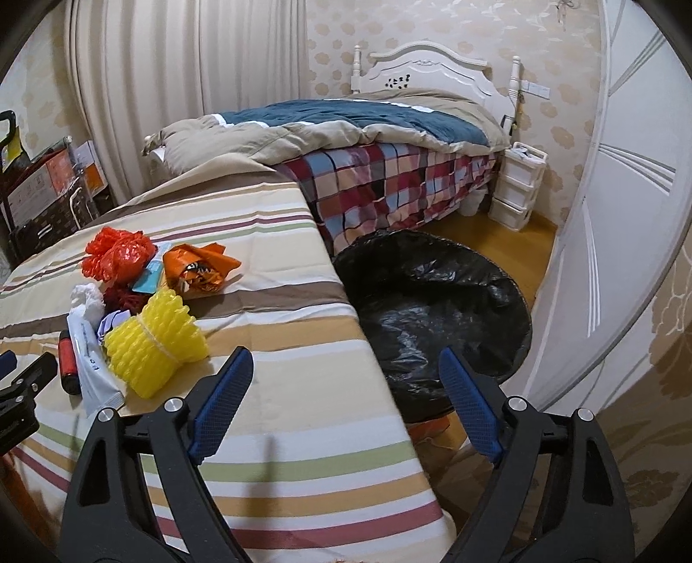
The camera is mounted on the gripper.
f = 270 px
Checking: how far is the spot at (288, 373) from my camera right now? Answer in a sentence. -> The distance between the lens and the spot at (288, 373) is 0.157m.
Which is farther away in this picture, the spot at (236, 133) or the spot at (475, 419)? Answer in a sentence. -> Of the spot at (236, 133) and the spot at (475, 419), the more distant from the viewpoint is the spot at (236, 133).
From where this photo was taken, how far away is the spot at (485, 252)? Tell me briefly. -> The camera is separated from the spot at (485, 252) by 1.357m.
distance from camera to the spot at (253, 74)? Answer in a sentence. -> Looking through the camera, the spot at (253, 74) is about 1.621m away.
